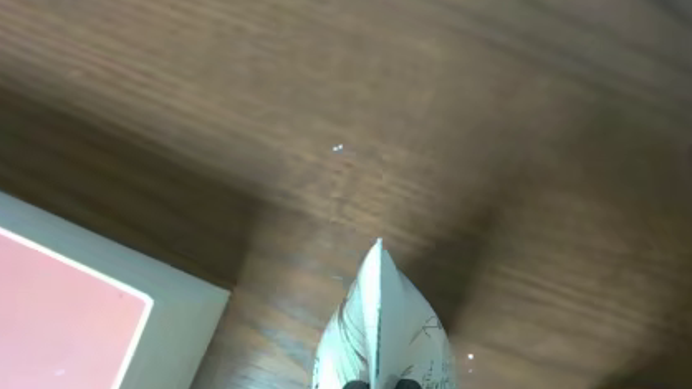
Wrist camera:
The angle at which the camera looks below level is 80 degrees.
